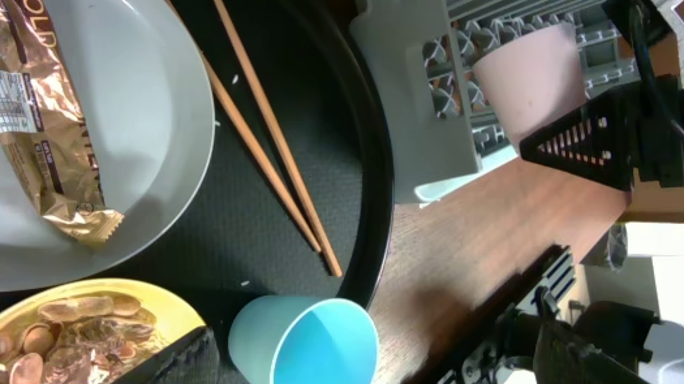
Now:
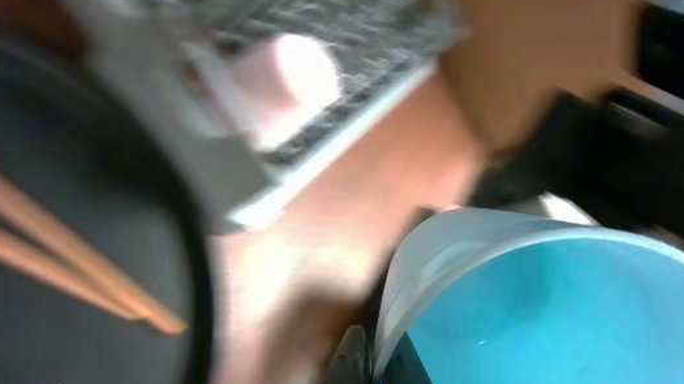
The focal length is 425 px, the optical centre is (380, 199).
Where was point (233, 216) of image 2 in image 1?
[417, 188]
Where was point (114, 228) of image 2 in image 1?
[325, 164]
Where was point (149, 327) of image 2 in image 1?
[325, 260]
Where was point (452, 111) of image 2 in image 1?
hidden
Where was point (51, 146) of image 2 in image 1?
[306, 82]
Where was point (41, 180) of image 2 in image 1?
[293, 107]
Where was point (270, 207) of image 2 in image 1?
[441, 191]
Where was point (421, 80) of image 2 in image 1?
hidden
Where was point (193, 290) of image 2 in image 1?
[362, 238]
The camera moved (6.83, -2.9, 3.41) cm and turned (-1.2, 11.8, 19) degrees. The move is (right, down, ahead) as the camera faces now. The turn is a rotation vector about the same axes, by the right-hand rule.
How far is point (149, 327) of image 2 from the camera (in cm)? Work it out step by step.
Match in image 1: (325, 260)
Lens distortion: small
Without the rotation = (325, 260) rotated by (1.2, -11.8, -19) degrees = (257, 284)
Shift in x = 257 − 149 = 108 px
Pixels from centre = 257 − 380 = -123 px
Depth = (focal length × move right − pixels from centre × move ahead) / shift = (425 × 6.83 − (-123) × 3.41) / 108 = (2902.75 − (-419.43)) / 108 = 3322.18 / 108 = 30.8 cm
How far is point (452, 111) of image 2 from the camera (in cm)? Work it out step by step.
Match in image 1: hidden, so can't triangulate
Depth by eye ≈ 83.5 cm
